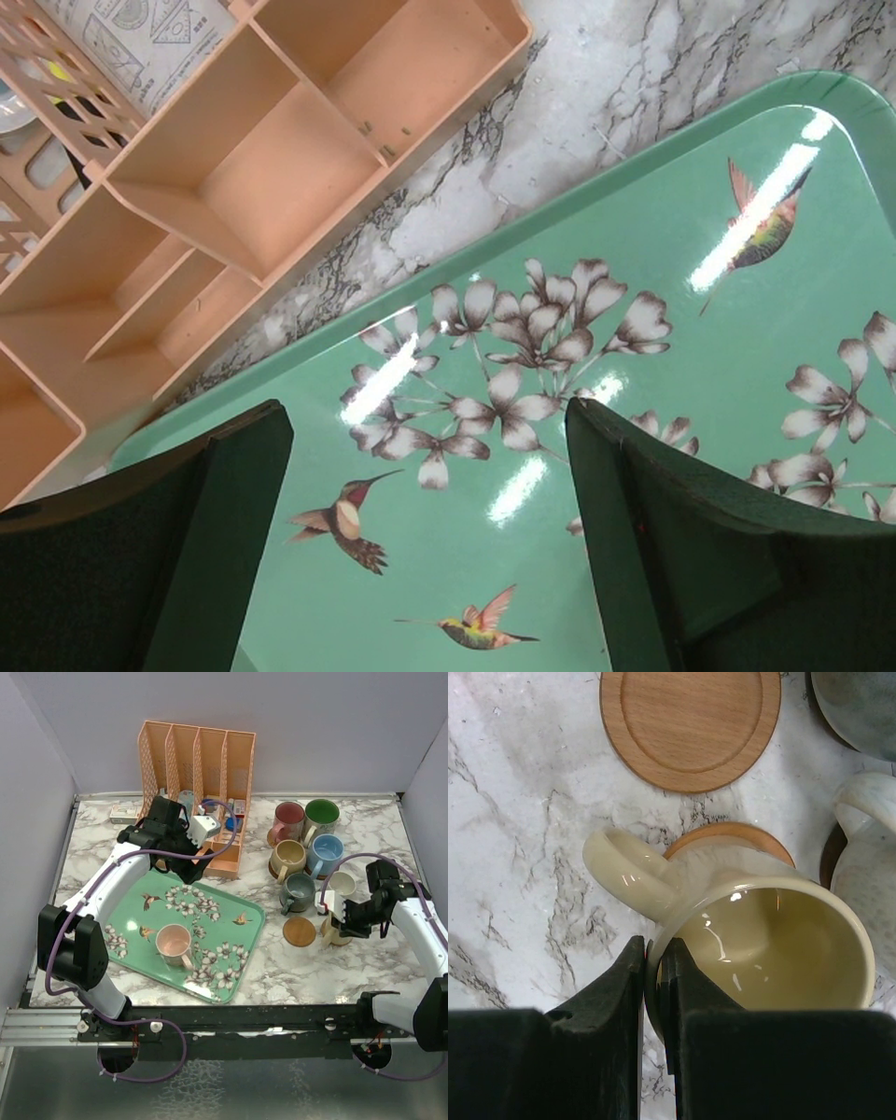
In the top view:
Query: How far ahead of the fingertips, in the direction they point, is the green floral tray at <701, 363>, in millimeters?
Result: 90 mm more.
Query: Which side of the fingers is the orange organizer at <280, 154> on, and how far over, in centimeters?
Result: 7.3 cm to the left, more or less.
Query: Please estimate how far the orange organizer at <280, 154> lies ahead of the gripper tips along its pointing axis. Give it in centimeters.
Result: Roughly 15.2 cm.
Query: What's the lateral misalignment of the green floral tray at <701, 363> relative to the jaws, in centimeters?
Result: Maybe 13.6 cm to the right.
